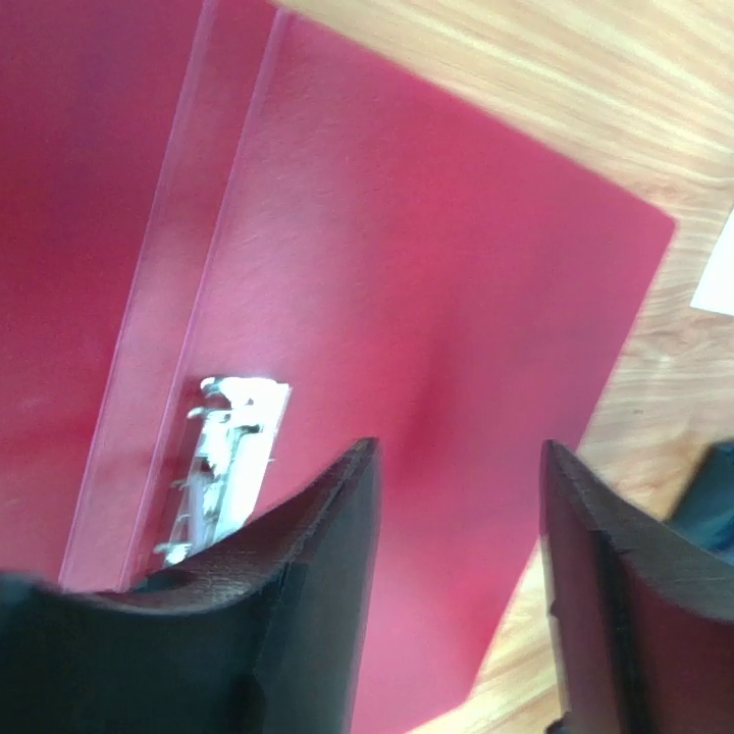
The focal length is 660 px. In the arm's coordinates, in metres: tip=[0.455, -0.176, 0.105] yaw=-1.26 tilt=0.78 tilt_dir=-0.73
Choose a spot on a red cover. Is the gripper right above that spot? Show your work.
Red cover: at (424, 263)
Going straight down, the gripper lands at: (276, 325)
Gap right in the picture ~ 0.058 m
Gap up in the picture ~ 0.008 m
Picture right, in the arm's axes = (cos(yaw), sin(yaw)) = (cos(-1.26), sin(-1.26)) = (0.306, -0.952)
Picture up, in the arm's axes = (-sin(yaw), cos(yaw)) = (0.952, 0.306)
Move = gap right * picture right + gap up * picture up = 0.058 * (0.306, -0.952) + 0.008 * (0.952, 0.306) = (0.025, -0.053) m
Goal = tip + move = (0.455, -0.176) + (0.025, -0.053) = (0.480, -0.229) m
Distance to move = sqrt(0.025**2 + (-0.053)**2) = 0.059 m
Lined up (within 0.02 m)? 0.059 >= 0.02, so no
